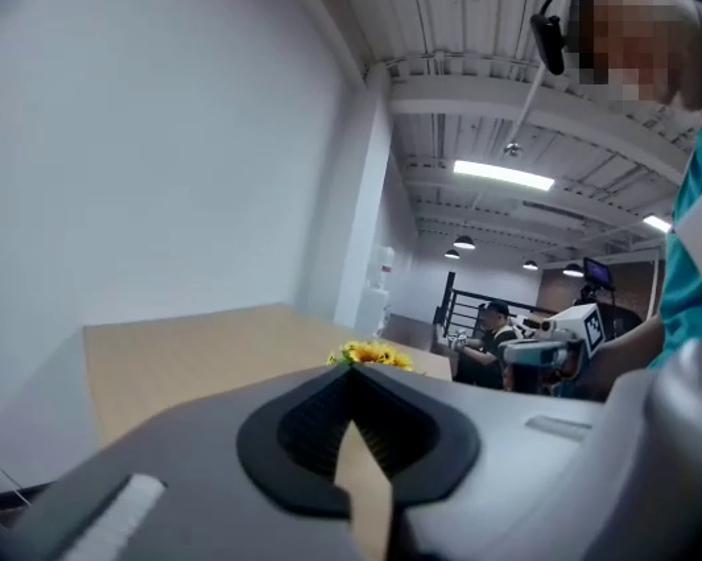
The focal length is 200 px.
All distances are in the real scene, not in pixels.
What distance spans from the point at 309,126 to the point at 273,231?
2.302ft

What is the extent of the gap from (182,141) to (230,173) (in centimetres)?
23.7

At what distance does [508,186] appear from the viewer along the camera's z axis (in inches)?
102.46

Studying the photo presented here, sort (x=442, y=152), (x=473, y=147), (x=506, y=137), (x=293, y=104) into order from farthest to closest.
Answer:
1. (x=442, y=152)
2. (x=473, y=147)
3. (x=506, y=137)
4. (x=293, y=104)

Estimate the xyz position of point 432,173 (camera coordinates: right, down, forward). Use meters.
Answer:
(1.417, -1.819, 3.036)

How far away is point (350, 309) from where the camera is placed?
1.68 meters

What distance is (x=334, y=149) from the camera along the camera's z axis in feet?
4.25

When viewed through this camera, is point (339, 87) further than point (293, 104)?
Yes

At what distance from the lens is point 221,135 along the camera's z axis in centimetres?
58.3

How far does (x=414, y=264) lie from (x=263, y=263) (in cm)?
416.5

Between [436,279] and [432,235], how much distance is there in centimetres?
103.7

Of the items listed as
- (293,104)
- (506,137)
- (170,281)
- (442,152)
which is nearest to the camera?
(170,281)

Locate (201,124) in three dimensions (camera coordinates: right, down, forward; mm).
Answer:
(-551, -572, 496)

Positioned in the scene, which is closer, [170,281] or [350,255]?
[170,281]

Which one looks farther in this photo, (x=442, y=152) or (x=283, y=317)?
(x=442, y=152)

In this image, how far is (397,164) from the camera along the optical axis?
287.0cm

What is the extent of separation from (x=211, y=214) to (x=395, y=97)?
184.7 cm

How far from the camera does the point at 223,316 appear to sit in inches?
30.86

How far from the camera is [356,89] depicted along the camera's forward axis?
125.8 centimetres

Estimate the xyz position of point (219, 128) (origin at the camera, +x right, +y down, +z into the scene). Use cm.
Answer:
(-51.5, -59.7, 56.6)

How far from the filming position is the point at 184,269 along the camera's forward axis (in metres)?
0.63

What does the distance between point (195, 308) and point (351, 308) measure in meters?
1.19

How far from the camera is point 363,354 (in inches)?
17.86
